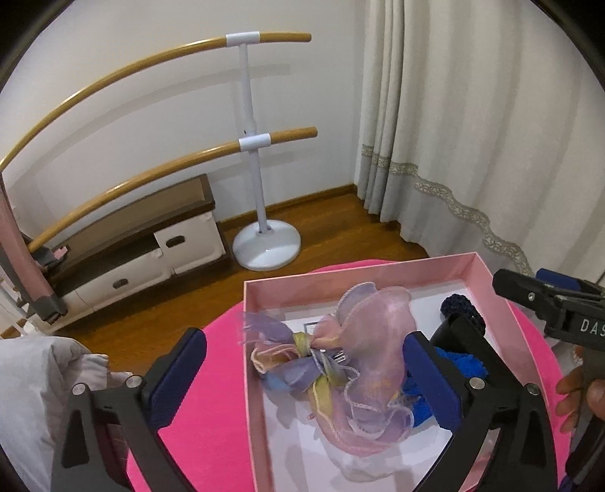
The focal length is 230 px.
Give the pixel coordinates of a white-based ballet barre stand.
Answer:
(264, 242)

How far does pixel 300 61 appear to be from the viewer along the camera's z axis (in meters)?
0.79

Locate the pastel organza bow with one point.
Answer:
(362,360)

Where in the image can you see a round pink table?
(211, 394)

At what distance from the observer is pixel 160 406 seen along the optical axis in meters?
0.06

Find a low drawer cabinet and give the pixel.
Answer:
(132,250)

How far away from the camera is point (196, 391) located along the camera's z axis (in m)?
0.25

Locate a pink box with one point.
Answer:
(377, 271)

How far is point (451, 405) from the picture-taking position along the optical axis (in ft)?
0.20
